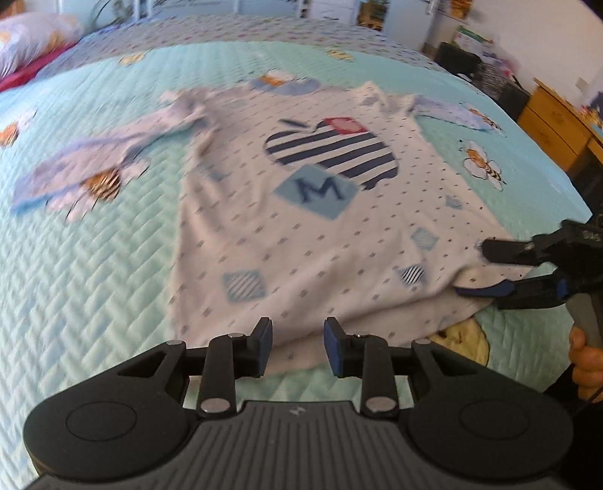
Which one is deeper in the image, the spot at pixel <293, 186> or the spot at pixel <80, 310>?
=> The spot at pixel <293, 186>.
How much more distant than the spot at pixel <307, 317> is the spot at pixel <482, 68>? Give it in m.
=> Roughly 1.019 m.
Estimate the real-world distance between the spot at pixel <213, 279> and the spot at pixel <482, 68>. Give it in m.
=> Roughly 2.049 m.
